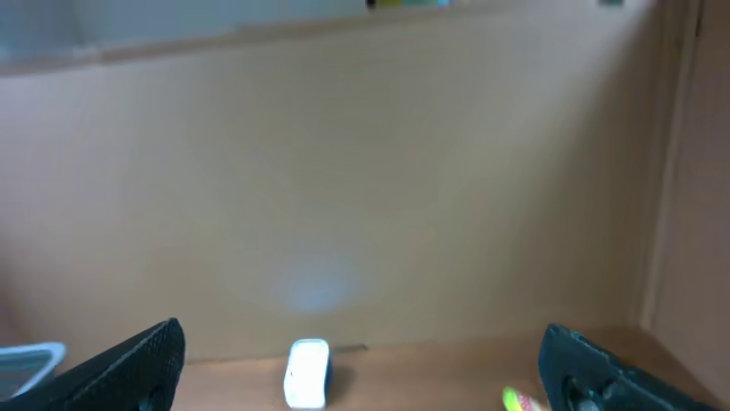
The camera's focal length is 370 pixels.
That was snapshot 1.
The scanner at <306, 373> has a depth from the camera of 81.7 centimeters.
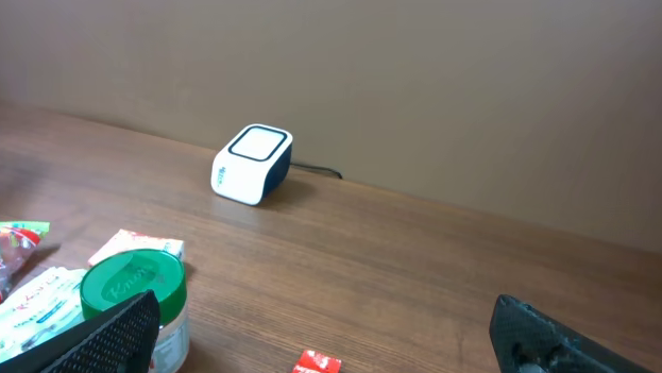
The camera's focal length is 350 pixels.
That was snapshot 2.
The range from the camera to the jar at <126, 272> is 24.2 centimeters.
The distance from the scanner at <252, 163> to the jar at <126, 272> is 28.6 centimeters.
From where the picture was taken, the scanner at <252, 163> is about 51.0 centimeters away.
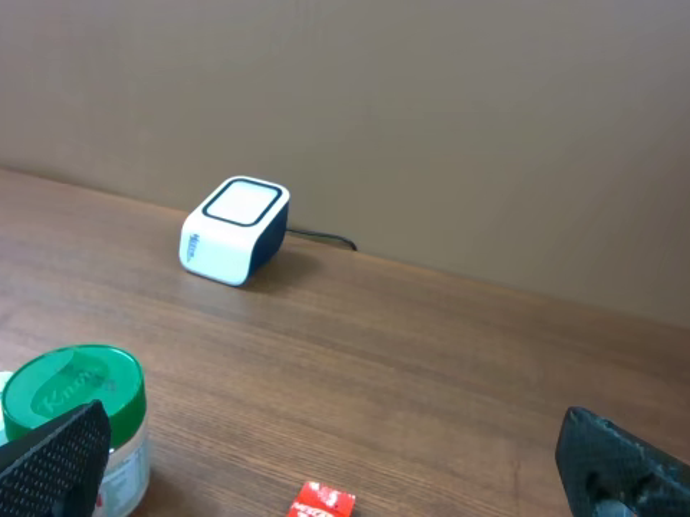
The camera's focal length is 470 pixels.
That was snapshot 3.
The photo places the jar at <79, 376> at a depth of 24.1 centimeters.
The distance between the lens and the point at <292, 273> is 56.9 centimeters.
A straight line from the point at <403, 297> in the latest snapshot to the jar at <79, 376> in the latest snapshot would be 37.6 centimeters long.
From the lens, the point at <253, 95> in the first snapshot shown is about 73.7 centimeters away.
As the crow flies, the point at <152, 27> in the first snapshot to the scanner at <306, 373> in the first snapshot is 80.4 centimeters.
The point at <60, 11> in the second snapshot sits 65.8 centimeters from the camera.
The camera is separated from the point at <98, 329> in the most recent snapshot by 41.3 centimeters.
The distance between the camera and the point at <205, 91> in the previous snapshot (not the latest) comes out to 65.5 centimeters.
